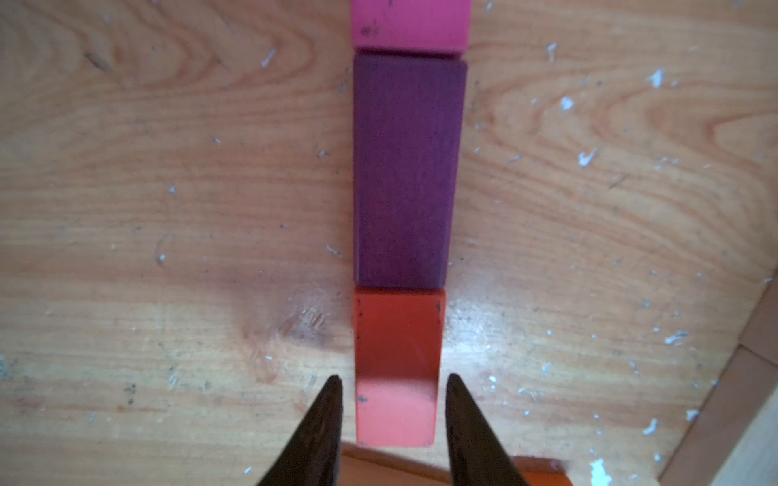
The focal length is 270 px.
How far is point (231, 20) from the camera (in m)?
0.077
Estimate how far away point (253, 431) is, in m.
0.120
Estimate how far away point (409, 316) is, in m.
0.084
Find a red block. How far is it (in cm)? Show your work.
Pixel: (395, 367)
Endpoints: (355, 367), (439, 370)
Apparent size = √((439 - 355)² + (370 - 367)²) = 84 px
Real size ≈ 2.7 cm
Depth = focal length × real size / apparent size = 270 × 2.7 / 84 = 8.7 cm
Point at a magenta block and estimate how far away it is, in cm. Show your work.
Pixel: (411, 22)
Endpoints: (351, 27), (469, 27)
Apparent size = 469 - 351 = 118 px
Real size ≈ 2.8 cm
Depth = focal length × real size / apparent size = 270 × 2.8 / 118 = 6.4 cm
